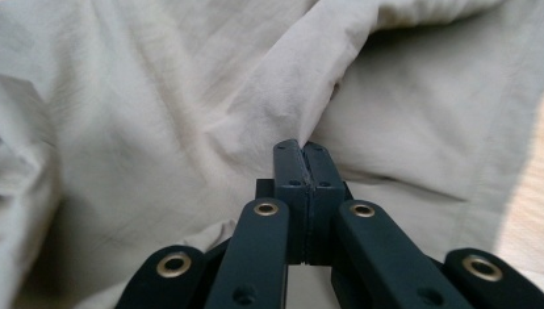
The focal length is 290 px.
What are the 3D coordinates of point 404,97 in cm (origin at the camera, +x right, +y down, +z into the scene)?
(7.7, -3.3, 16.6)

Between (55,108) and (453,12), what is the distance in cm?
25.2

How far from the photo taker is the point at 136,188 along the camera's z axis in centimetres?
16.1

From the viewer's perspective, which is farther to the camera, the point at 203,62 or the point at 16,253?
the point at 203,62

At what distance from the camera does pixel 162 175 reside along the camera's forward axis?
0.531ft

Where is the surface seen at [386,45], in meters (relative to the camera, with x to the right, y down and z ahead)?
(0.074, -0.070, 0.182)

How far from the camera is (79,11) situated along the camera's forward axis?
220 millimetres

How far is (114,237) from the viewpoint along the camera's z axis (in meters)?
0.144

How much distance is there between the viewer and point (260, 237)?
0.205 ft

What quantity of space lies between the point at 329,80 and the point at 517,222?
0.352 ft

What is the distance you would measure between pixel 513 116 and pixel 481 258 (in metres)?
0.137

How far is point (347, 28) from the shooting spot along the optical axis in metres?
0.118

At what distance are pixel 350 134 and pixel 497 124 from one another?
0.259ft

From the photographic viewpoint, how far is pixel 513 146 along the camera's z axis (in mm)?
146

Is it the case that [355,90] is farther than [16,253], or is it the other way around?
[355,90]

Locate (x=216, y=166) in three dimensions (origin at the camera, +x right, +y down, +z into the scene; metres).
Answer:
(-0.031, 0.007, 0.161)

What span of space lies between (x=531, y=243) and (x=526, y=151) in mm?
49

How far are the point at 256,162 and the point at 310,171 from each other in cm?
5.7

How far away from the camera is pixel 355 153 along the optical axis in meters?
0.148

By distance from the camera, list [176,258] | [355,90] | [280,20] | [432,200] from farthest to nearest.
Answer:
[280,20], [355,90], [432,200], [176,258]

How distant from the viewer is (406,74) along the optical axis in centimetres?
17.2

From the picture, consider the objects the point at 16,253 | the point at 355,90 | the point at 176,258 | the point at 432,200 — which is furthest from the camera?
the point at 355,90

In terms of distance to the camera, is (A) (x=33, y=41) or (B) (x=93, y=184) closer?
(B) (x=93, y=184)
